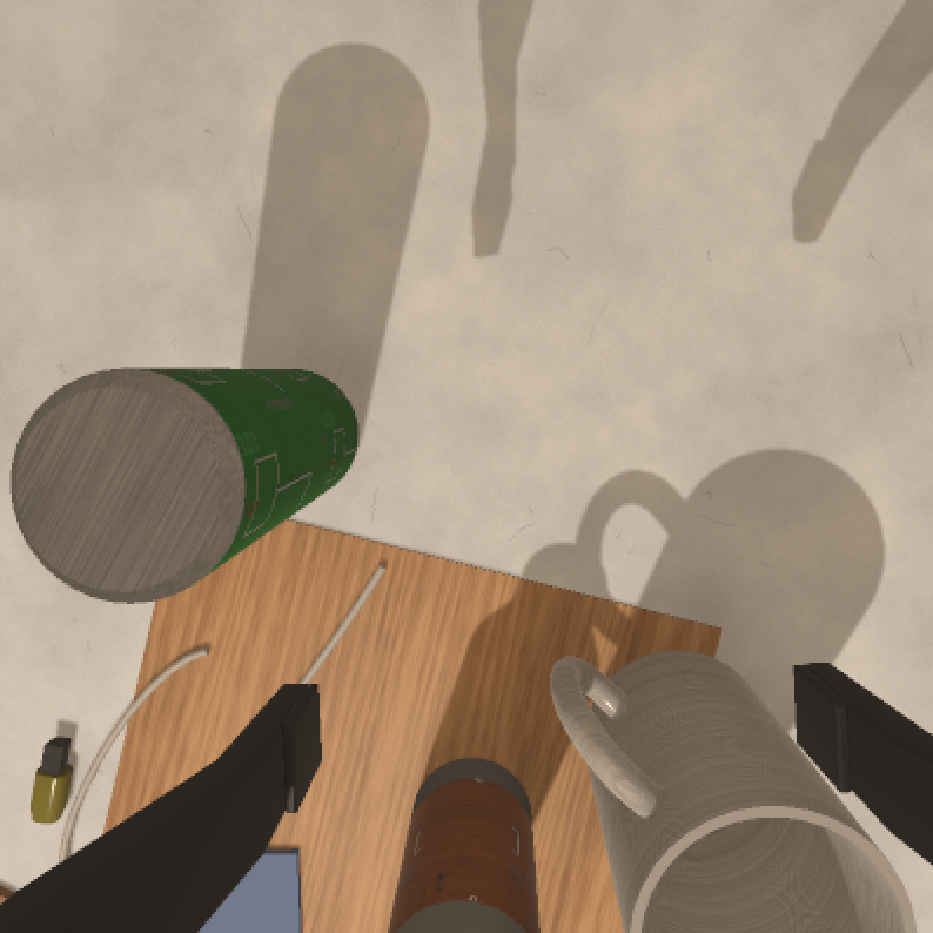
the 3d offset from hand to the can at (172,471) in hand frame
Left: 3.3 inches; up: 1.9 inches; forward: 0.2 inches.
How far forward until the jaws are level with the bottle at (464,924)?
Roughly 2.2 inches.
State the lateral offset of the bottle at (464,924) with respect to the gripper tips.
Left: 0.9 inches.
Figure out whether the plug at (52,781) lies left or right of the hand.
Left.
